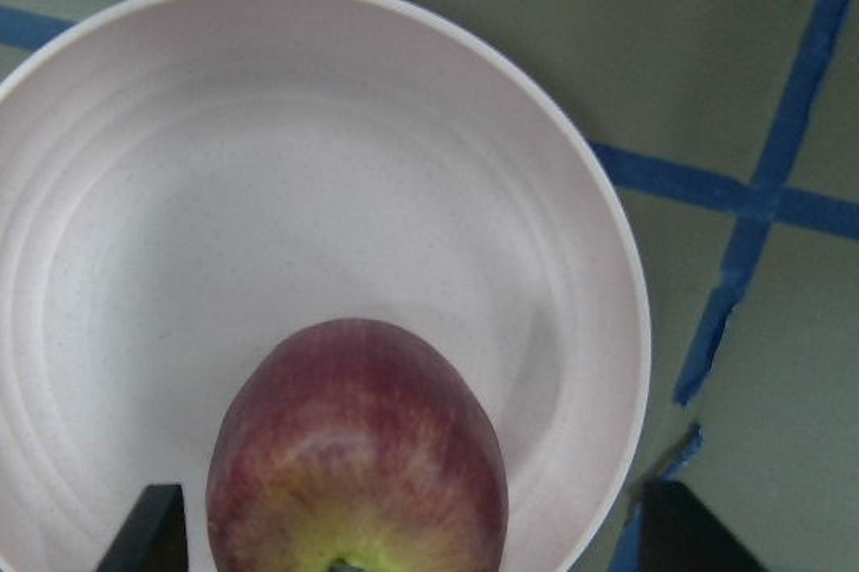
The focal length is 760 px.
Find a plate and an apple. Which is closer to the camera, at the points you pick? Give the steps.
Plate: pixel (239, 160), depth ≈ 20.8 cm
Apple: pixel (359, 483), depth ≈ 15.8 cm
Compare the depths: 15.8 < 20.8
Answer: apple
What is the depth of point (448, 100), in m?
0.192
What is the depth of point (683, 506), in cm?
13.0
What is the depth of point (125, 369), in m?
0.224
